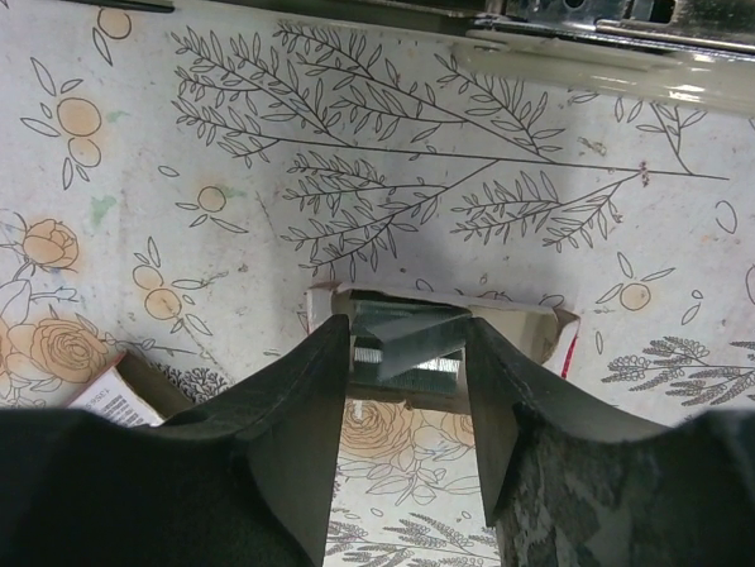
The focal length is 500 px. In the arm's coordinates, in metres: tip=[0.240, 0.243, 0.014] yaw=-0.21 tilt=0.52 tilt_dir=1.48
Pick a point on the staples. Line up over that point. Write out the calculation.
Staples: pixel (407, 339)
Spot straight below the gripper: (406, 330)
Error right in the image ≈ 0.001 m
Error up in the image ≈ -0.003 m
Image right, in the arm's axes = (cos(yaw), sin(yaw)) = (cos(-0.21), sin(-0.21)) = (0.978, -0.208)
Image up, in the arm's axes = (-sin(yaw), cos(yaw)) = (0.208, 0.978)
Move = error right × image right + error up × image up = 0.001 × (0.978, -0.208) + (-0.003) × (0.208, 0.978) = (0.000, -0.003) m
Target = tip + move = (0.240, 0.243) + (0.000, -0.003) = (0.240, 0.240) m
Distance to move = √(0.000² + (-0.003)²) = 0.003 m
Already lined up (within 0.02 m)? 0.003 < 0.02, so yes
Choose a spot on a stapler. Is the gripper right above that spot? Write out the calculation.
Stapler: pixel (569, 10)
Spot straight below the gripper: (406, 330)
Error right in the image ≈ 0.035 m
Error up in the image ≈ 0.083 m
Image right, in the arm's axes = (cos(yaw), sin(yaw)) = (cos(-0.21), sin(-0.21)) = (0.978, -0.208)
Image up, in the arm's axes = (-sin(yaw), cos(yaw)) = (0.208, 0.978)
Move = error right × image right + error up × image up = 0.035 × (0.978, -0.208) + 0.083 × (0.208, 0.978) = (0.051, 0.074) m
Target = tip + move = (0.240, 0.243) + (0.051, 0.074) = (0.291, 0.317) m
Distance to move = √(0.051² + 0.074²) = 0.090 m
Lined up (within 0.02 m)? 0.090 ≥ 0.02, so no
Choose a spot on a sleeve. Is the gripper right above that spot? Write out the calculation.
Sleeve: pixel (108, 396)
Spot straight below the gripper: (406, 330)
Error right in the image ≈ -0.098 m
Error up in the image ≈ -0.026 m
Image right, in the arm's axes = (cos(yaw), sin(yaw)) = (cos(-0.21), sin(-0.21)) = (0.978, -0.208)
Image up, in the arm's axes = (-sin(yaw), cos(yaw)) = (0.208, 0.978)
Move = error right × image right + error up × image up = -0.098 × (0.978, -0.208) + (-0.026) × (0.208, 0.978) = (-0.101, -0.005) m
Target = tip + move = (0.240, 0.243) + (-0.101, -0.005) = (0.139, 0.238) m
Distance to move = √((-0.101)² + (-0.005)²) = 0.101 m
Lined up (within 0.02 m)? 0.101 ≥ 0.02, so no
